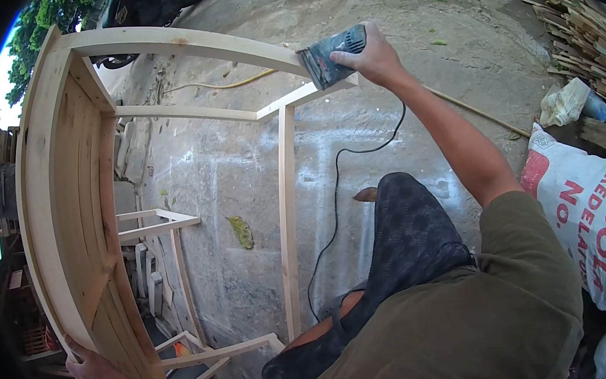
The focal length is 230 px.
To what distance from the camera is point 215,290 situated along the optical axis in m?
1.24

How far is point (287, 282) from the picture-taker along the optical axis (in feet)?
2.50

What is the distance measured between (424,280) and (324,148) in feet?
1.93

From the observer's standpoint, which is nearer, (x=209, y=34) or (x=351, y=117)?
(x=209, y=34)

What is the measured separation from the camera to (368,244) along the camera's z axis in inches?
31.48

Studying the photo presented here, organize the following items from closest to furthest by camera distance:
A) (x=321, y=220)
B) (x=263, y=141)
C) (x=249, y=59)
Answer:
1. (x=249, y=59)
2. (x=321, y=220)
3. (x=263, y=141)

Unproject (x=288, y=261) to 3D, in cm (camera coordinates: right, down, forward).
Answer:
(-5.1, 24.3, 74.9)

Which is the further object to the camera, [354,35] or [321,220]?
[321,220]

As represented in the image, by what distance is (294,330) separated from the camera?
2.551ft

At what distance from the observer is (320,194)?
2.859 ft

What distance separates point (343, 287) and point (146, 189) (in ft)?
5.30

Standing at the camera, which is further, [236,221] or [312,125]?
[236,221]

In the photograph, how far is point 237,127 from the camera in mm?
1038

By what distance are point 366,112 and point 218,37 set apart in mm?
591

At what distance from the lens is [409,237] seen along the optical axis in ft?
1.68

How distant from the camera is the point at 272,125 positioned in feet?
3.13

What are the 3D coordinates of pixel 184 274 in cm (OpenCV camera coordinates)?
(-82.9, 57.6, 134.6)

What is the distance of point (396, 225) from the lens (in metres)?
0.55

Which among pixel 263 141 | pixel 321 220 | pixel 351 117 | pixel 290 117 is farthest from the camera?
pixel 263 141

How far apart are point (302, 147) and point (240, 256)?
2.042 ft

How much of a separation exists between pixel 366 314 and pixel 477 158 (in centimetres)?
42.0

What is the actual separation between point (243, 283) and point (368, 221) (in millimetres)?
741

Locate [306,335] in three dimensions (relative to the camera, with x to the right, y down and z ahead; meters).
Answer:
(0.000, 0.449, 0.600)
